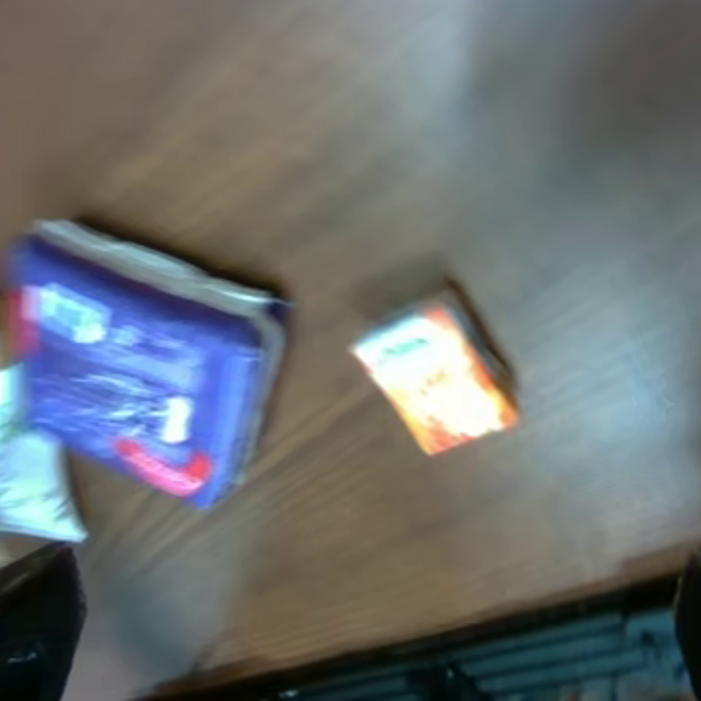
Please report the distance between the fingertips and the small orange packet. (Unit: cm) Roughly is fine. Format: JSON
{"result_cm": 21}
